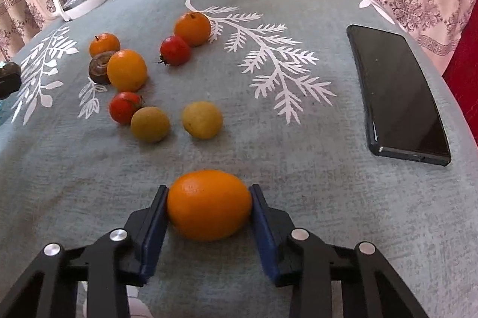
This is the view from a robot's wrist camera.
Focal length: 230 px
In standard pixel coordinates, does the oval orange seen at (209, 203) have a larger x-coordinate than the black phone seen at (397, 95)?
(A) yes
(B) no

B

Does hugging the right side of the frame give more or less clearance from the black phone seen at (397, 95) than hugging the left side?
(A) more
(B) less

B

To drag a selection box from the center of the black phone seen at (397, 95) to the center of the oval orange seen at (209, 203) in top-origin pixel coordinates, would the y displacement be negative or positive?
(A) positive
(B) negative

A

